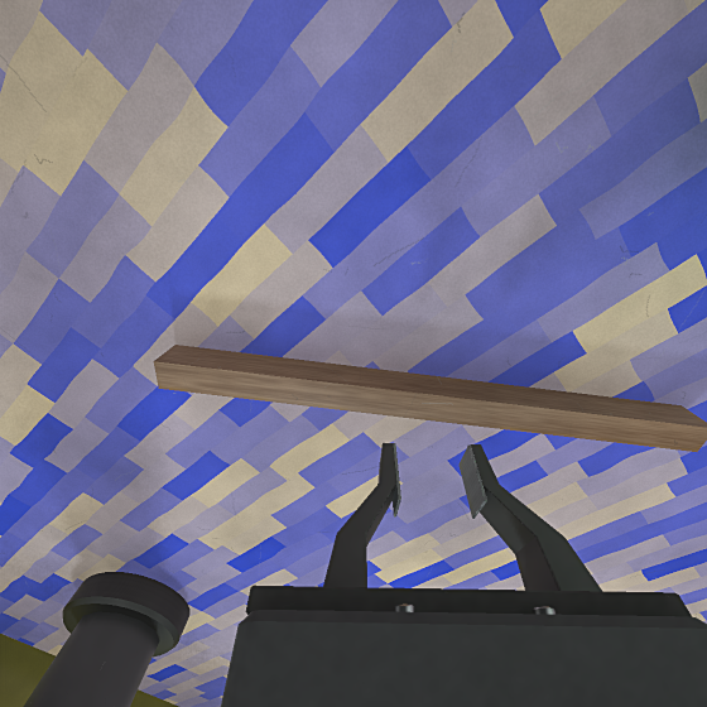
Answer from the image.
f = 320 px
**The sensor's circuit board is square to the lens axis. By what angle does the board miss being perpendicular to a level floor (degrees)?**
63 deg.

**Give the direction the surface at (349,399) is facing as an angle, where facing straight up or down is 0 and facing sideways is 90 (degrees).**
0 deg.

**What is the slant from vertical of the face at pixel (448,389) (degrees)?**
0 deg.

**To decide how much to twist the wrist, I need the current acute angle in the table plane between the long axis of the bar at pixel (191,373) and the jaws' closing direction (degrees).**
5 deg.

